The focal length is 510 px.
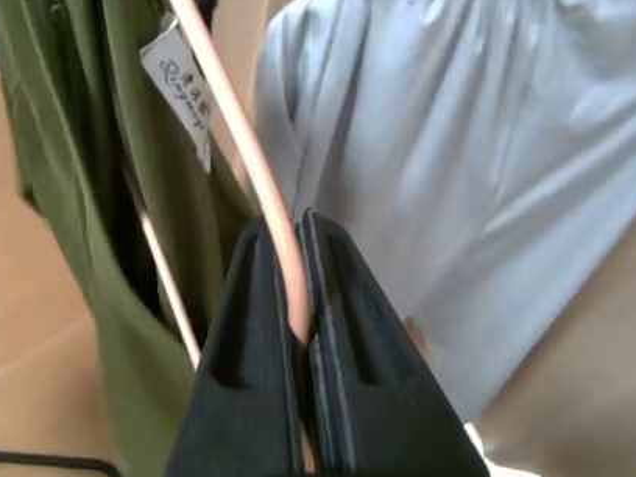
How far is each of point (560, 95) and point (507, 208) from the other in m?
0.148

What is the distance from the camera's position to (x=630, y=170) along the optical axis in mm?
558

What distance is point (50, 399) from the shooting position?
108.0 cm

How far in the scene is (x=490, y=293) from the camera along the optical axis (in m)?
0.744

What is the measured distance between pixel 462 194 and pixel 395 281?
148 millimetres

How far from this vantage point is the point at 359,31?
365mm

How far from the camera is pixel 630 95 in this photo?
0.471 metres

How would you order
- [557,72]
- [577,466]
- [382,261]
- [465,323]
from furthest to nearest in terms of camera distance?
[577,466], [465,323], [382,261], [557,72]

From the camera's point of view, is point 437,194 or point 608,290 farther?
point 608,290

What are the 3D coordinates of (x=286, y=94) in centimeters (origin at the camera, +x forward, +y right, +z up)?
(39.4, -2.6, 11.1)

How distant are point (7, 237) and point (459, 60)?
1.366 metres

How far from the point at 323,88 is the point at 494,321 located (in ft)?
1.718

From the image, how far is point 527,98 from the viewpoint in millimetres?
451

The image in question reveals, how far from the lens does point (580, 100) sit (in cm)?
46.6

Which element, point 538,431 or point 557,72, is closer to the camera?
point 557,72

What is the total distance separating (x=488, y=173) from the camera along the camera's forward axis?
52.2 cm

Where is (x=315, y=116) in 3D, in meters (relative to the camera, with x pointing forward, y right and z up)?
(0.405, -0.003, 0.096)

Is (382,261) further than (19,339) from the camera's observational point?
No

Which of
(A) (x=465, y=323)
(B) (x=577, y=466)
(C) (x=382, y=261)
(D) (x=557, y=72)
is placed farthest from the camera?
(B) (x=577, y=466)

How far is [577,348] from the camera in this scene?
940mm

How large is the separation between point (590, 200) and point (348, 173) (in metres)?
0.291

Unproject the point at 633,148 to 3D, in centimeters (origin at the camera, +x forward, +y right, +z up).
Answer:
(52.8, 30.1, 8.6)

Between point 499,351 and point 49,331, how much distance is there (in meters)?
1.020
